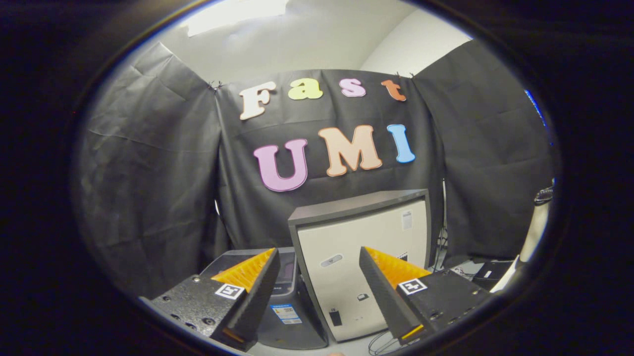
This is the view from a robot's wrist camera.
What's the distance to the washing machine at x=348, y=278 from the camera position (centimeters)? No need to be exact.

32 centimeters

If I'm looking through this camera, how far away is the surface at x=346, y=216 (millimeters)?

341 millimeters

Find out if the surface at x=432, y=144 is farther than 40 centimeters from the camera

yes

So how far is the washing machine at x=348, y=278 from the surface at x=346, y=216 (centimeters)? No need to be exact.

18 centimeters

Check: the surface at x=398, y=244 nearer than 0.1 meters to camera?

no

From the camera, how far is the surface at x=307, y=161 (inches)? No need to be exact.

33 inches

